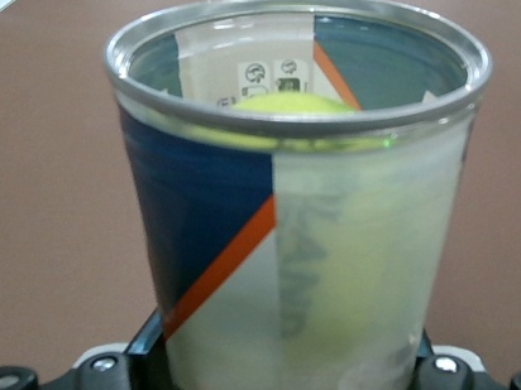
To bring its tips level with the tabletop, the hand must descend 11.1 cm.
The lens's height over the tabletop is 26.3 cm.
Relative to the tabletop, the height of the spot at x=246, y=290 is 18.3 cm.
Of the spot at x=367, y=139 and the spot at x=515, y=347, the spot at x=367, y=139 is higher.
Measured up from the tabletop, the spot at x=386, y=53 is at 20.1 cm.
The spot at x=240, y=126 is 21.7 cm above the tabletop.
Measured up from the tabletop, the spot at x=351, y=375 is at 15.7 cm.
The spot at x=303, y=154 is 21.3 cm above the tabletop.
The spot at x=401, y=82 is 19.6 cm above the tabletop.
